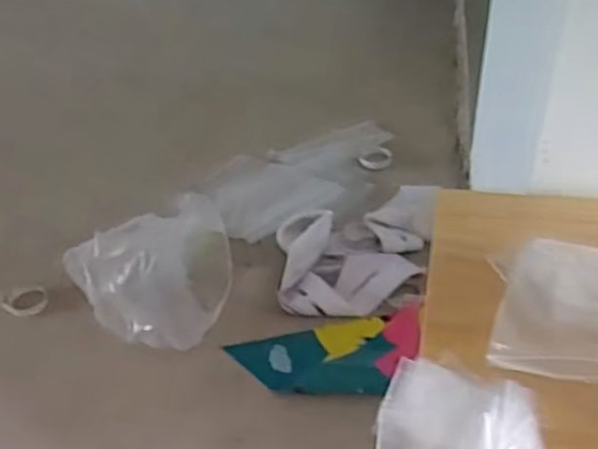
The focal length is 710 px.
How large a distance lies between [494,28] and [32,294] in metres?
1.185

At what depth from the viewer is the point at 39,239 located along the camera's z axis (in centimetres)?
172.0

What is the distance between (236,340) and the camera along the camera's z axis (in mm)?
1438

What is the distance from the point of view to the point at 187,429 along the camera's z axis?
4.275 ft

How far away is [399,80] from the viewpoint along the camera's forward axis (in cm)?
257.7

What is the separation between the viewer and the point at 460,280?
816mm

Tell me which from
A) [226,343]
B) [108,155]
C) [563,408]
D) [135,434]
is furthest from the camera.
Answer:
[108,155]

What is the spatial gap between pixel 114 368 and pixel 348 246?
0.590 meters

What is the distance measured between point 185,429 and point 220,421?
6.7 centimetres

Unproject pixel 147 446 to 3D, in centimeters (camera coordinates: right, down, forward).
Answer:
(-27.6, 40.4, 127.6)

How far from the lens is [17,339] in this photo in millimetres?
1522

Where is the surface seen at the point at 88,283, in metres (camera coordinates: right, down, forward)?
(-0.443, 0.124, 1.473)

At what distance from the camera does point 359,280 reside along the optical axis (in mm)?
1526

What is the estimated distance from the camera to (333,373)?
1377mm

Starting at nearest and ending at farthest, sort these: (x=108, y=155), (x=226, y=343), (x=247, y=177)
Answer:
1. (x=226, y=343)
2. (x=247, y=177)
3. (x=108, y=155)

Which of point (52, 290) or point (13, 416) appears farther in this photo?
point (52, 290)

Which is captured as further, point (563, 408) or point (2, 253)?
point (2, 253)

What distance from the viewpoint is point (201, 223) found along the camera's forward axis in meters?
1.518

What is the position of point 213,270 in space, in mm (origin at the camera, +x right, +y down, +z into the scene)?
(-186, 100, 1520)

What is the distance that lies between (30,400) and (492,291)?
1.011m

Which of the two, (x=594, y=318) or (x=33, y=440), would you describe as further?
(x=33, y=440)

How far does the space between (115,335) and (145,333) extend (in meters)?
0.071

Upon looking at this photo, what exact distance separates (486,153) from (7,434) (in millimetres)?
1201
